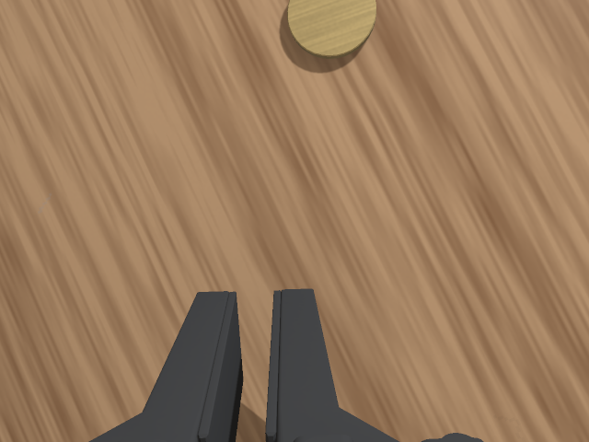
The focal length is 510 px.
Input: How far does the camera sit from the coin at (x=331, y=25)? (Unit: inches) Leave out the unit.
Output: 4.3
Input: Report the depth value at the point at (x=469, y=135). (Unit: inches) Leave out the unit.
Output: 4.2
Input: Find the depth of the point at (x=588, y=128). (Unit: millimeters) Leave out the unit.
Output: 104
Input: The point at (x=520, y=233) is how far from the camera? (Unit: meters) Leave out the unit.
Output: 0.105
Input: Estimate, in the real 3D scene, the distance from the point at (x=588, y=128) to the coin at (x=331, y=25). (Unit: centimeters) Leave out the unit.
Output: 5.7
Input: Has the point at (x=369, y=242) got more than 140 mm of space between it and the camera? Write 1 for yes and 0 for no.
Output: 0
